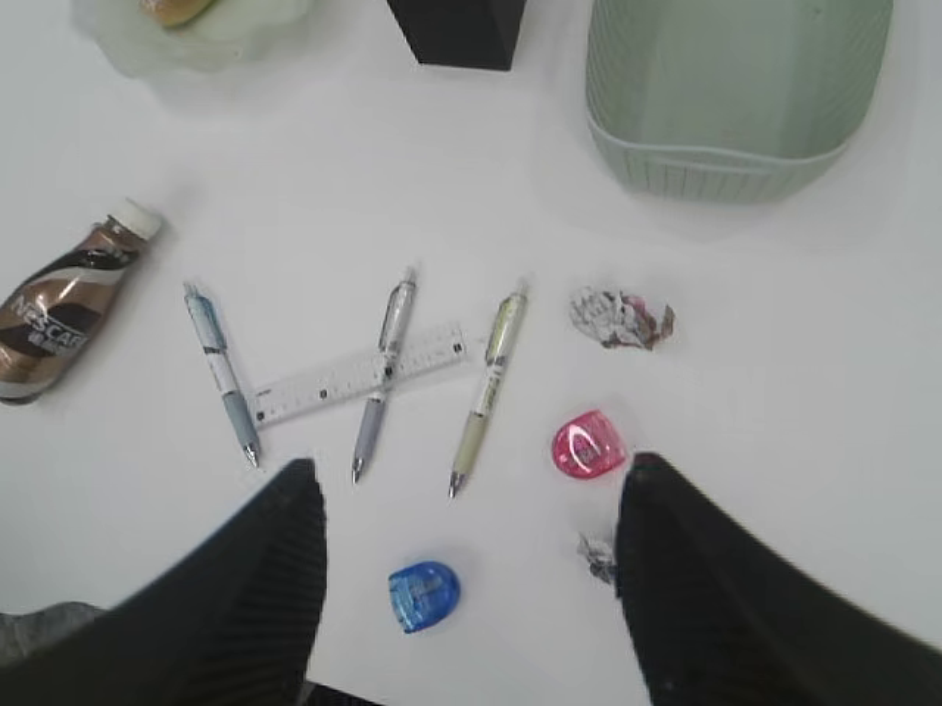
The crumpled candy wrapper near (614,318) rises 3 cm from the work surface.
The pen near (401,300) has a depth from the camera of 49 cm.
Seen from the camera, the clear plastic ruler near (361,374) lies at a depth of 48 cm.
